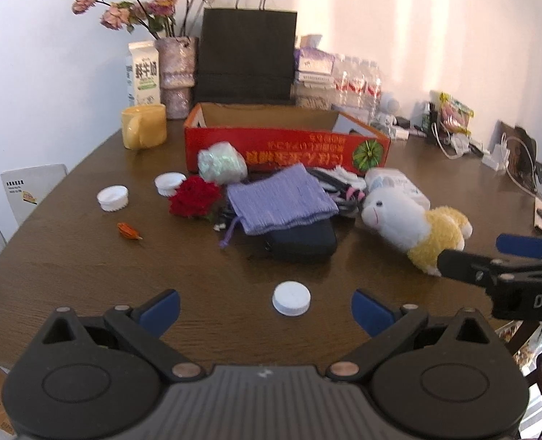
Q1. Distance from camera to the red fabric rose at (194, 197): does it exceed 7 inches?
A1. Yes.

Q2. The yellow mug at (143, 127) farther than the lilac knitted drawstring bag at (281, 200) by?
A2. 7.6 inches.

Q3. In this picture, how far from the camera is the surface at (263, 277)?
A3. 9.2 inches.

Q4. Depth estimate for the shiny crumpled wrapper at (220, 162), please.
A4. 12.9 inches.

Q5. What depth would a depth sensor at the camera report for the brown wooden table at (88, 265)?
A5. 8.6 inches.

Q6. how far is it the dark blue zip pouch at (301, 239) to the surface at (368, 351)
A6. 6.9 inches.

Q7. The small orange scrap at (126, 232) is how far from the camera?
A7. 10.0 inches.

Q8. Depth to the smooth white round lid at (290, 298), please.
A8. 8.1 inches.

